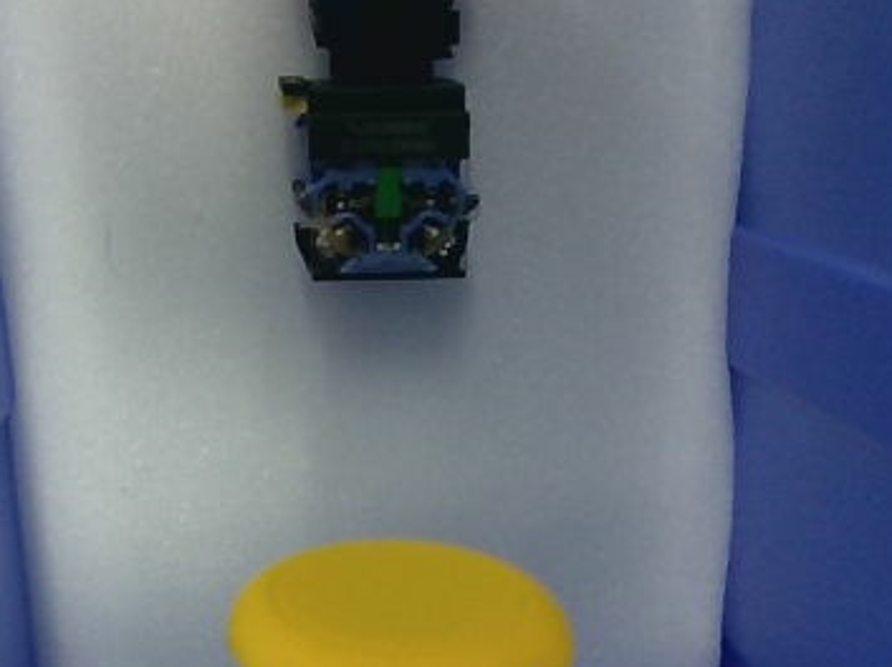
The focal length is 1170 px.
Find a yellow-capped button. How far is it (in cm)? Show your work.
Pixel: (395, 640)
Opposite edges: (231, 637), (572, 637)
Size in the image = 572 − 231 = 341 px
Actual size ≈ 4.2 cm
Depth = focal length × actual size / size in the image = 1170 × 4.2 / 341 = 14.4 cm
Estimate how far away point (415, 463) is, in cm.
28.0
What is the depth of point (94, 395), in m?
0.274
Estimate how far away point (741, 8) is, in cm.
25.6
